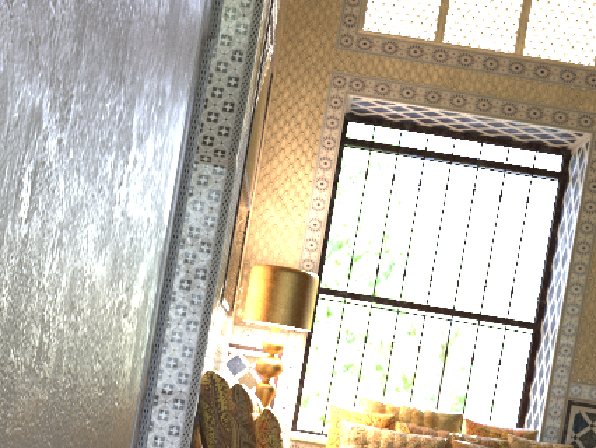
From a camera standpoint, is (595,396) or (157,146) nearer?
(157,146)

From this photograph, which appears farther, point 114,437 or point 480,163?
point 480,163

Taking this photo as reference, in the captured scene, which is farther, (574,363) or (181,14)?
(574,363)

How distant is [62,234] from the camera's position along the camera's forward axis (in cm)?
309

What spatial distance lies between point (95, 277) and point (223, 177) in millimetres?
5661

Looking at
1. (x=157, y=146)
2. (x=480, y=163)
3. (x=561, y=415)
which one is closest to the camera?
(x=157, y=146)

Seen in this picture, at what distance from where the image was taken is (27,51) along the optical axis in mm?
2460

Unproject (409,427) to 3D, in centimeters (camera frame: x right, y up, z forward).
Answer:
(124, -225, 1364)

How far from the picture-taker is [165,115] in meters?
4.84

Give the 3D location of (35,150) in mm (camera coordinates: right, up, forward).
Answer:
(-559, 156, 2656)

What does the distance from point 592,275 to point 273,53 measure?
15.0ft

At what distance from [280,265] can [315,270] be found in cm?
41

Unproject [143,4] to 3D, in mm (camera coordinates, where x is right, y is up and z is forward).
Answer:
(-472, 659, 3863)

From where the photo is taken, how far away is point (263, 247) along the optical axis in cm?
1432

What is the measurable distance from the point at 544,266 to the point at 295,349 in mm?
3358

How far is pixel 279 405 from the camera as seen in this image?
14097 mm

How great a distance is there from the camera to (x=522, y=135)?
15173 mm

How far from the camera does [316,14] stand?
48.2 feet

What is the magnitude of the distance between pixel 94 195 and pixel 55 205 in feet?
1.75

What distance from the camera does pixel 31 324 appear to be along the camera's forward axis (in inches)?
113

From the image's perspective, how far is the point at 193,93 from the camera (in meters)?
5.70

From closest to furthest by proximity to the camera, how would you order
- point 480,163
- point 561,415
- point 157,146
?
point 157,146
point 561,415
point 480,163

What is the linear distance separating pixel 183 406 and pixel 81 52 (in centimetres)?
638
